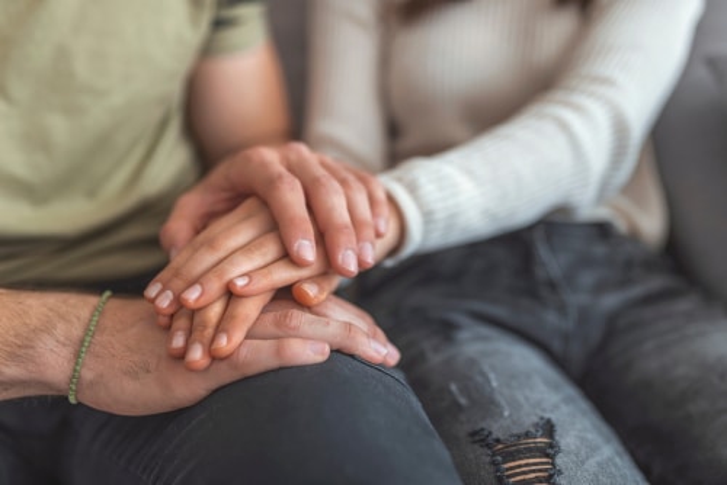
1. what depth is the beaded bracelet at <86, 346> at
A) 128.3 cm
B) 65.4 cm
B)
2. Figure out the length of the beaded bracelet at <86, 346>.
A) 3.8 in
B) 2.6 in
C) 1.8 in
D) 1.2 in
B)
